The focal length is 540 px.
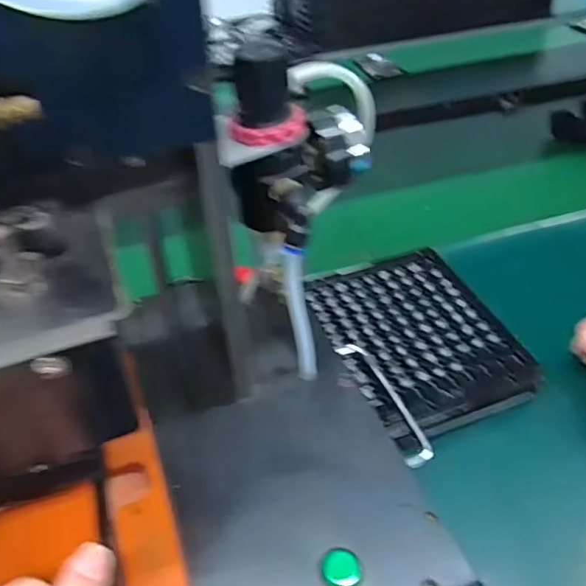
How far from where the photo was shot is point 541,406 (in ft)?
1.48

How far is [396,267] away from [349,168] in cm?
24.6

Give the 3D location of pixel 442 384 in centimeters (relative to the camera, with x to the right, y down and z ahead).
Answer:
(11.2, 6.8, 41.3)

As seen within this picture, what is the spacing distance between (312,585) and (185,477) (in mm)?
81

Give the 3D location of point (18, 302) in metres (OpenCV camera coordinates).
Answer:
(-0.086, 0.003, 0.165)

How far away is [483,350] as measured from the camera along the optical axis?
1.435 ft

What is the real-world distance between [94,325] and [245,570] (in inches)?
5.96

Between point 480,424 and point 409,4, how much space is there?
3.178 feet

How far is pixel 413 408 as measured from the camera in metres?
0.40

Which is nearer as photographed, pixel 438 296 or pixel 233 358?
pixel 233 358

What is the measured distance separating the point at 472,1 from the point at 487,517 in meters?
1.09

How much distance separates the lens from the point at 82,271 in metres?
0.17

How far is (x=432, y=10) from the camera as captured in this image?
3.695ft

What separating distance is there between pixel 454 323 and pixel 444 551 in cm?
23.8

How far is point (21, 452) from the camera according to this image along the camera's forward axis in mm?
214

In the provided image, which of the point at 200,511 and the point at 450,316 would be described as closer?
the point at 200,511

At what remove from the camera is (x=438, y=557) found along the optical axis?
0.811 feet

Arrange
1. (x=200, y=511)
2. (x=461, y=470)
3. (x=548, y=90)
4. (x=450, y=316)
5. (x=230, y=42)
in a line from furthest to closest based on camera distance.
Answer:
(x=230, y=42)
(x=548, y=90)
(x=450, y=316)
(x=461, y=470)
(x=200, y=511)

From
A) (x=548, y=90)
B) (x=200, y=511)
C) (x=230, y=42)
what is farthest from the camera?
(x=230, y=42)

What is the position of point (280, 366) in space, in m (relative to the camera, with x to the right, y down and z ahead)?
(-0.008, 0.044, 0.324)

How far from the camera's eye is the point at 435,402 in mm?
404

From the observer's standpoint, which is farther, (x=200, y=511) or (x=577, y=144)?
(x=577, y=144)

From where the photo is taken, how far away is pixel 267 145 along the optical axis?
0.24 meters
